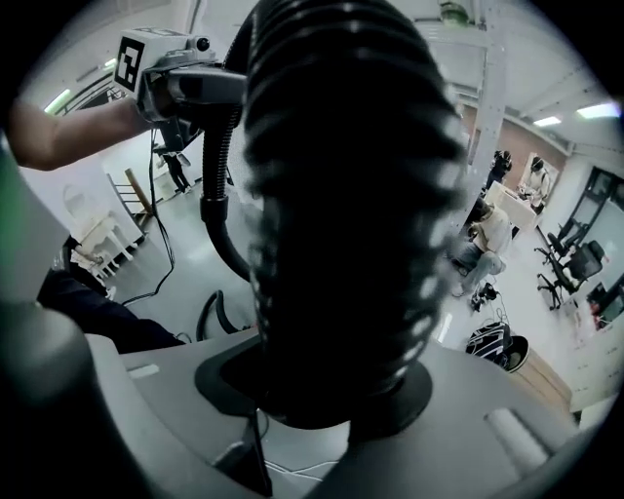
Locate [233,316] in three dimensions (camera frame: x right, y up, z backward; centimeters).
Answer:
(-49.5, -38.9, -82.2)

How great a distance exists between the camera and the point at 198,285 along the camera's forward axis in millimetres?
1010

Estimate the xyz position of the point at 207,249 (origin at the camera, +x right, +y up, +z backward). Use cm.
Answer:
(-105.7, 4.4, -129.8)

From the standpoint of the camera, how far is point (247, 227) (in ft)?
4.79

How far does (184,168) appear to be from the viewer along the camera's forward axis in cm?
302.5

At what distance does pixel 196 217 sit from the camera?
1867 millimetres

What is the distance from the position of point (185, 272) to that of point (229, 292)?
630 mm

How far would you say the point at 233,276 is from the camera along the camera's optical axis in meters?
1.04

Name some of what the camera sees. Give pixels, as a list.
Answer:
- hose (341,213)

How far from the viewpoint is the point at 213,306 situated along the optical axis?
0.89 m

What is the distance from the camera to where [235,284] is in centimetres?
99.1

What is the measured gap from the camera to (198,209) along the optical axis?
211.0cm
